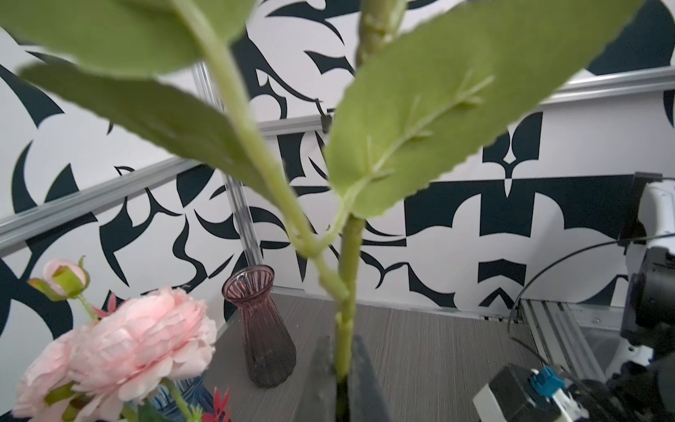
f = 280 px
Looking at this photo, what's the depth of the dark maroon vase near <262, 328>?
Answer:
53.6 cm
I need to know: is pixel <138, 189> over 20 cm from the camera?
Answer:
yep
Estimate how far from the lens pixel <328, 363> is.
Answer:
8.0 cm
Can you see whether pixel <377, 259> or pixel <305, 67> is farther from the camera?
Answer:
pixel <377, 259>
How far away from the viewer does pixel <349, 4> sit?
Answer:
53.1 cm
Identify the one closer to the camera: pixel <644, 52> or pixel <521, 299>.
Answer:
pixel <644, 52>
